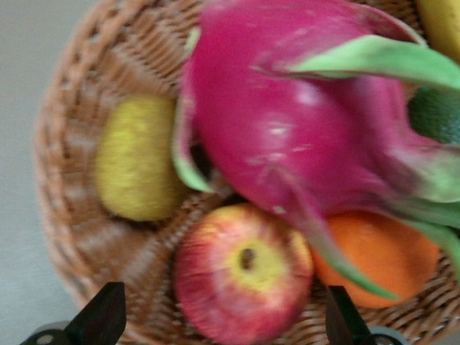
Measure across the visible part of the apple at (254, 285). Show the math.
Actual size ~ 6.6 cm
Edge pixels: (183, 241), (299, 314)
Size in the image = sqrt((299 - 183)**2 + (314 - 241)**2) = 137 px
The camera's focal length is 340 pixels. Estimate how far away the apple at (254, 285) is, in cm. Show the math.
Distance from the camera = focal length * actual size / size in the image = 340 * 6.6 / 137 = 16.4 cm
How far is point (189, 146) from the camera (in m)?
0.15
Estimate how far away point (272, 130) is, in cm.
12.9
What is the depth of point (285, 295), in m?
0.16
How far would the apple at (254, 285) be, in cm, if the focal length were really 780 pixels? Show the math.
Distance from the camera = focal length * actual size / size in the image = 780 * 6.6 / 137 = 37.6 cm
